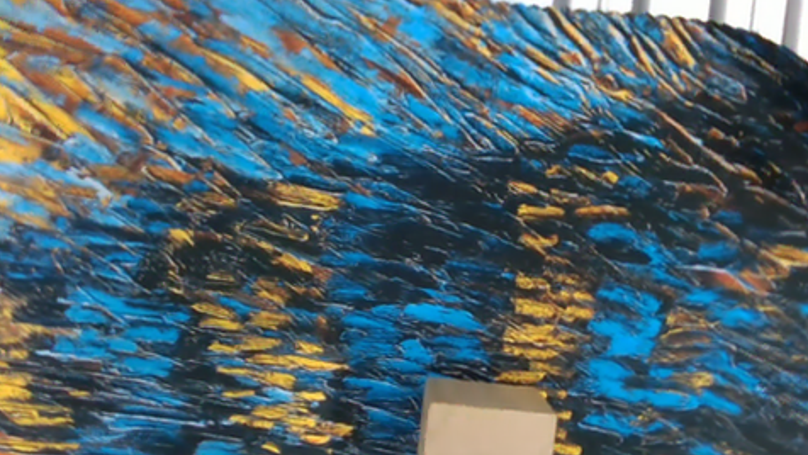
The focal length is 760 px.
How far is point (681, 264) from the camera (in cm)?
39.9
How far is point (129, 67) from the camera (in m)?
0.37
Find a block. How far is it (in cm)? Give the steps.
Pixel: (486, 421)
Edges: (421, 433), (553, 446)
Size in pixels = sqrt((553 - 421)^2 + (446 - 433)^2) = 133 px
True size ≈ 5.9 cm
Distance from the camera = focal length * true size / size in pixels = 760 * 5.9 / 133 = 33.7 cm
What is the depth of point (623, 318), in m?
0.40
